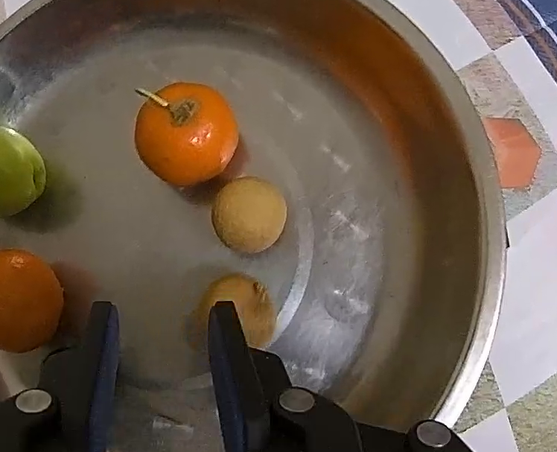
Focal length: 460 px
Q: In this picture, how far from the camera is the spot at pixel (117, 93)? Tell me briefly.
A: The distance between the lens and the spot at pixel (117, 93) is 7.2 in.
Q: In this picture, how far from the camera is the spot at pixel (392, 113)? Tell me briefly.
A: The distance between the lens and the spot at pixel (392, 113) is 6.4 in.
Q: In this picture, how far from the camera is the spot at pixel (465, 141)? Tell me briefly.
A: The distance between the lens and the spot at pixel (465, 141) is 5.4 in.
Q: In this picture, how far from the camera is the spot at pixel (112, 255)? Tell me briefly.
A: The distance between the lens and the spot at pixel (112, 255) is 6.8 in.
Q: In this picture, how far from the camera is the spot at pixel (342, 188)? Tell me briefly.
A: The distance between the lens and the spot at pixel (342, 188) is 6.6 in.
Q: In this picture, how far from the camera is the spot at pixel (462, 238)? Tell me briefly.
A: The distance between the lens and the spot at pixel (462, 238) is 5.5 in.
